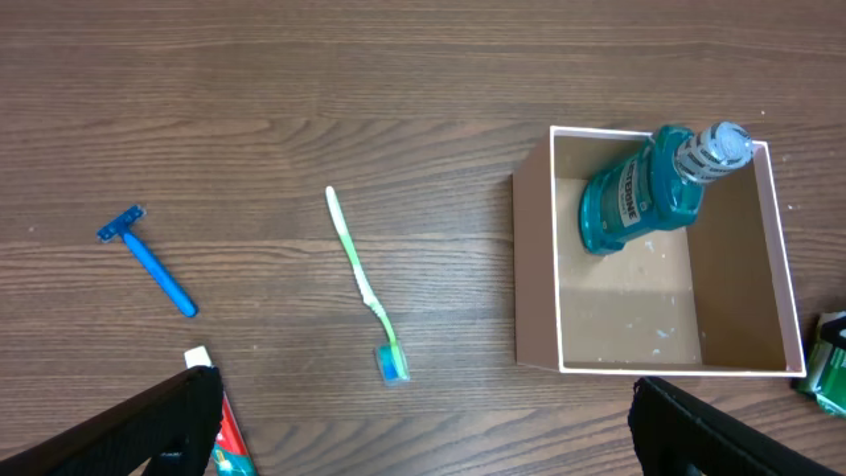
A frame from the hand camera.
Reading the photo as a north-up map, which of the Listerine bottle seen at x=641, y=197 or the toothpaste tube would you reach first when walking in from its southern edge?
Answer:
the toothpaste tube
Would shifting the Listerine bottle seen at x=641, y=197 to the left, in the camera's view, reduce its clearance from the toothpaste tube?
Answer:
yes
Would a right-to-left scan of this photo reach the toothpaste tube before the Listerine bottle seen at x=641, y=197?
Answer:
no
